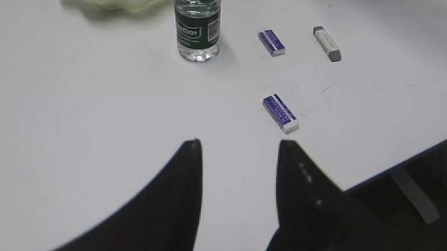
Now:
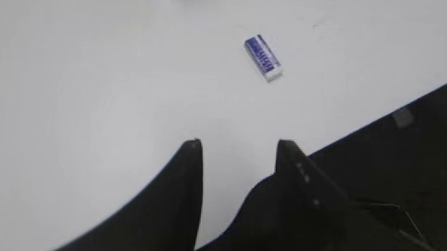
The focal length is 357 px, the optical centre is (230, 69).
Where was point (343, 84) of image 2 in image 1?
[354, 137]
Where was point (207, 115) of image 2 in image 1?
[231, 162]
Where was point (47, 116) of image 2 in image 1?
[88, 161]
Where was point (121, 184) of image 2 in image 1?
hidden
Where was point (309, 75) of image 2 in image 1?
[322, 129]
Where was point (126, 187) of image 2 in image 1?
hidden
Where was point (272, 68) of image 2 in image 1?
[289, 120]
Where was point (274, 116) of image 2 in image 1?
hidden
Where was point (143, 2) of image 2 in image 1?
[175, 70]
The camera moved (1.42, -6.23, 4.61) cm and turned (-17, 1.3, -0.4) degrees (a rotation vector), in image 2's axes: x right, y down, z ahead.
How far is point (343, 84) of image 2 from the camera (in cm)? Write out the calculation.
Match in image 1: (354, 137)
Lens distortion: small
Corrected for the turn = (354, 137) rotated by (17, -1.3, 0.4) degrees = (343, 31)
Disparity in y = 31 - 84 = -53 px
Pixels from centre = 31 - 69 = -38 px
Depth = (focal length · move down - pixels from centre · move ahead) / disparity = (357 · (-6.23) - (-38) · 4.61) / (-53) = (-2224.11 - (-175.18)) / (-53) = -2048.93 / (-53) = 38.7 cm
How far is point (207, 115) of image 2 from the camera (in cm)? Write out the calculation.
Match in image 1: (231, 162)
Lens distortion: small
Corrected for the turn = (231, 162) rotated by (17, -1.3, 0.4) degrees = (223, 54)
Disparity in y = 54 - 115 = -61 px
Pixels from centre = 54 - 69 = -15 px
Depth = (focal length · move down - pixels from centre · move ahead) / disparity = (357 · (-6.23) - (-15) · 4.61) / (-61) = (-2224.11 - (-69.15)) / (-61) = -2154.96 / (-61) = 35.3 cm
